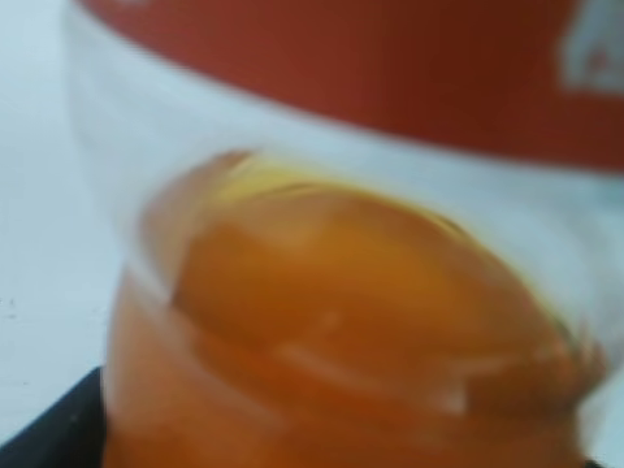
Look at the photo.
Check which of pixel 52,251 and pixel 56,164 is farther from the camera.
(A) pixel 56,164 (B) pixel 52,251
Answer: A
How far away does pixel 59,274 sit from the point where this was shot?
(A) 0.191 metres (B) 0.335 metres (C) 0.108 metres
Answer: A
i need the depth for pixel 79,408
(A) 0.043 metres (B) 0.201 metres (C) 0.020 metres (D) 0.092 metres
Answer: D
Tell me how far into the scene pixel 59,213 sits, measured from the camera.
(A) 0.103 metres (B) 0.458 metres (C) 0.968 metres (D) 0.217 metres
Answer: D
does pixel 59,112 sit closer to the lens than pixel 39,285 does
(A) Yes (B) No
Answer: B
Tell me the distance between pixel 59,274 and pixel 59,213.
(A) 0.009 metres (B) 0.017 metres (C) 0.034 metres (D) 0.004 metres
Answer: C
